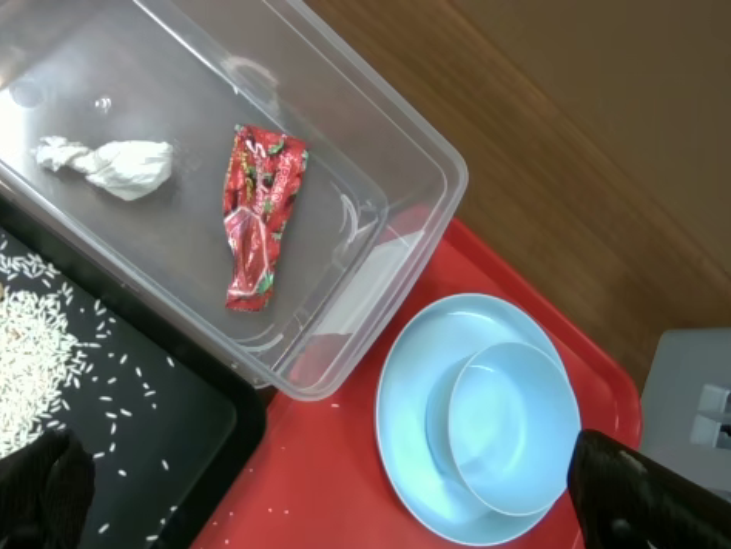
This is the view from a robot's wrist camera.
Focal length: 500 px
Question: Quick check: fingertips to the red wrapper at 256,215, along the approach axis, how far?
A) 0.091 metres
B) 0.260 metres
C) 0.154 metres
D) 0.440 metres
Answer: B)

Question: Relative to the gripper, how far over to the left or right is the red wrapper at 256,215?
A) 0.051 metres to the right
B) 0.051 metres to the left
Answer: B)

